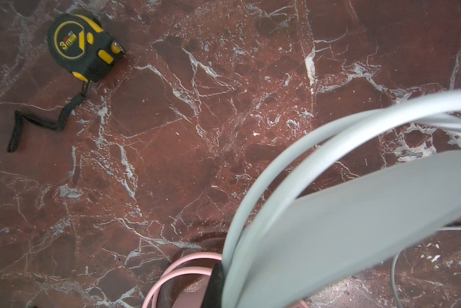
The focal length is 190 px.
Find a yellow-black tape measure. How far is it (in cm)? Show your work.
Position in the image: (84, 48)
Edges: (61, 66), (100, 26)
Span in pixels = sqrt((100 - 61)^2 + (66 - 26)^2) = 56 px
Actual span: about 6.1 cm
Depth = focal length * actual span / span in pixels = 190 * 6.1 / 56 = 20.7 cm
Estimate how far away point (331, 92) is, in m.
0.234
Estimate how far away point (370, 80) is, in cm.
23.3
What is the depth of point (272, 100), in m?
0.237
